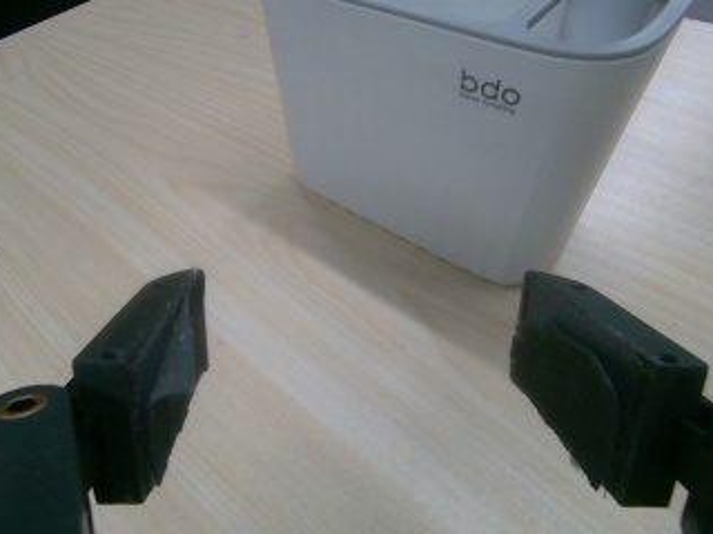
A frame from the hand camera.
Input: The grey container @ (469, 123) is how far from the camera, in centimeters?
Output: 17.0cm.
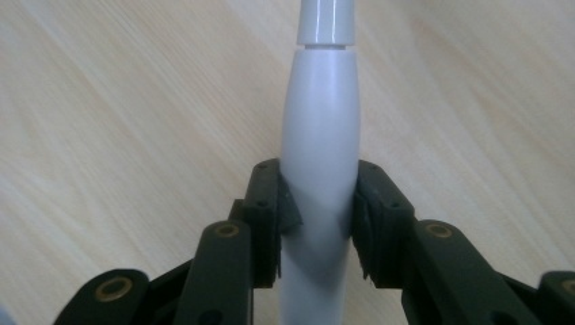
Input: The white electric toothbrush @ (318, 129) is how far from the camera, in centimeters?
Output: 8.1cm.
